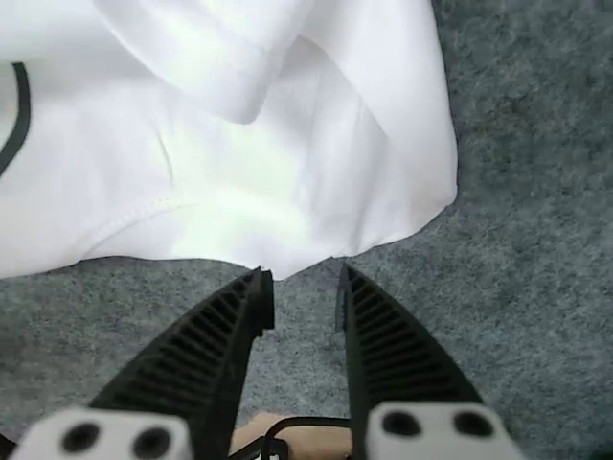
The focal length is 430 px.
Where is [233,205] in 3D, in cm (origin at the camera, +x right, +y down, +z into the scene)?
(-2.4, -0.7, 15.6)

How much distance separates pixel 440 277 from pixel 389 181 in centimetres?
4.9

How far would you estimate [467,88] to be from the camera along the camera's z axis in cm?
13.4

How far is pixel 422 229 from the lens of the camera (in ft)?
0.527

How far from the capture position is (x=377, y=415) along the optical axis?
7.8 cm

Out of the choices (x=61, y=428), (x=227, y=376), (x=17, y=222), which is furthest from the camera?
(x=17, y=222)

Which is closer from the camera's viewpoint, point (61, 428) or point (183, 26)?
point (61, 428)

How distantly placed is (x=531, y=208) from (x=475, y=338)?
6.4 centimetres

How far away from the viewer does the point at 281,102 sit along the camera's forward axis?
0.137m

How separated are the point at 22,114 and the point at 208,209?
66 mm

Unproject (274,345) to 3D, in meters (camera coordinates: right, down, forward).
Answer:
(-0.012, 0.055, 0.195)

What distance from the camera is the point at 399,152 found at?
141mm

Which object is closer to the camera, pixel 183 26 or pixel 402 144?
pixel 183 26

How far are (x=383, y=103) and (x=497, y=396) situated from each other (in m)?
0.154

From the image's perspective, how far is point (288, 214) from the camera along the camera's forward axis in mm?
153

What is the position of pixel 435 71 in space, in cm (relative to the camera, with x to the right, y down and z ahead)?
(3.9, -4.4, 12.5)

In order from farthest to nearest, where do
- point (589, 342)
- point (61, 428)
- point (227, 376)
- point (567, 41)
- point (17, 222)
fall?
point (589, 342)
point (17, 222)
point (567, 41)
point (227, 376)
point (61, 428)

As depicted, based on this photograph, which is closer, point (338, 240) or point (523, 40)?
point (523, 40)

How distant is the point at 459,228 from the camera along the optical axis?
0.159 meters

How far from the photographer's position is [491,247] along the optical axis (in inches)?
6.40

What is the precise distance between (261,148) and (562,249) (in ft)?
0.384

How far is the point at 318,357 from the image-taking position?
196 mm

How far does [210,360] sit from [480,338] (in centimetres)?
13.4
